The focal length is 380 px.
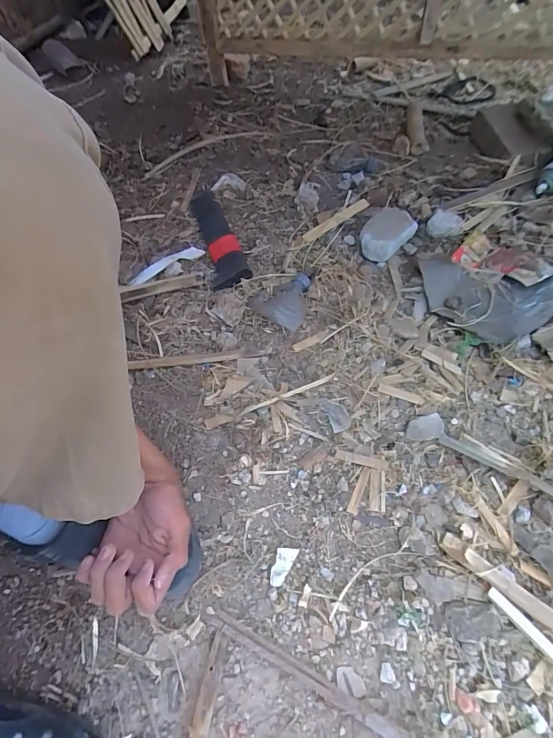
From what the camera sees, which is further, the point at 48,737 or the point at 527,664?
the point at 527,664

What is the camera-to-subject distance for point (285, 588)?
1.513 feet

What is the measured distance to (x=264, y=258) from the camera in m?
0.76

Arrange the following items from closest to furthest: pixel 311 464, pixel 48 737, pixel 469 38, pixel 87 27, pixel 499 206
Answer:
pixel 48 737 < pixel 311 464 < pixel 499 206 < pixel 469 38 < pixel 87 27

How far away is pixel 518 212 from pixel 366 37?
2.223ft

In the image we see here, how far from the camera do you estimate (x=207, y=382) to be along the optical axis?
0.61 metres

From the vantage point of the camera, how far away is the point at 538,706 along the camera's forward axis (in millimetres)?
388

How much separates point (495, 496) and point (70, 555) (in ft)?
1.72

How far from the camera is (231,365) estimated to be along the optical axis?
2.053ft

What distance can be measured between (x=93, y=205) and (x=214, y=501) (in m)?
0.44

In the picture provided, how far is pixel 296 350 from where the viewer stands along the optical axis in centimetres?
64.9

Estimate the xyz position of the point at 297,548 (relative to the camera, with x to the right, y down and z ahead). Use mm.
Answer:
(27, 231, 485)

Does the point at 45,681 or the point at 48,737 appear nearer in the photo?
the point at 48,737

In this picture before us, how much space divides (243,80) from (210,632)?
1.35 meters

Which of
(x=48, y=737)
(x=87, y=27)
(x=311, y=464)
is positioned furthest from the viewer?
(x=87, y=27)

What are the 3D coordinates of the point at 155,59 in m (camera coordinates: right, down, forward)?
(-0.387, -0.989, 1.206)

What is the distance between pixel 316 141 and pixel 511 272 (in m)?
0.60

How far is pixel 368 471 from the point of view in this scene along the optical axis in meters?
0.53

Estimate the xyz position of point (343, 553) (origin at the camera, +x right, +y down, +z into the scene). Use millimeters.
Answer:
(86, 236, 482)

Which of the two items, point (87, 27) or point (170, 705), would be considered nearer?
point (170, 705)

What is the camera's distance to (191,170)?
3.030 feet

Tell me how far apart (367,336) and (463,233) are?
1.167 feet

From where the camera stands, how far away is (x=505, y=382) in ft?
1.94
